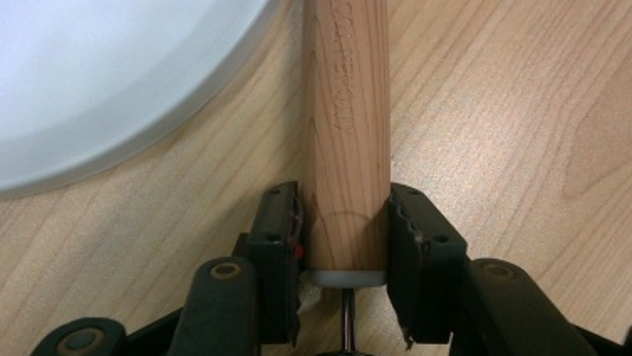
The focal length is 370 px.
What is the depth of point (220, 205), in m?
0.110
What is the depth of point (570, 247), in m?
0.118
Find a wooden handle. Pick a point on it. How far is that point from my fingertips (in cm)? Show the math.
Where the fingertips would meet: pixel (339, 208), depth ≈ 11.2 cm
Wooden handle: pixel (344, 57), depth ≈ 8.6 cm
Ahead = object depth − fingertip depth = 8.6 − 11.2 = -2.6 cm
Right of the fingertips ≈ -0.1 cm
Down from the fingertips ≈ -3.6 cm
Straight-line distance = √(ahead² + right² + down²) = √((-2.6)² + (-0.1)² + (-3.6)²) = 4.4 cm
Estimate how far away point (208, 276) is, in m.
0.069
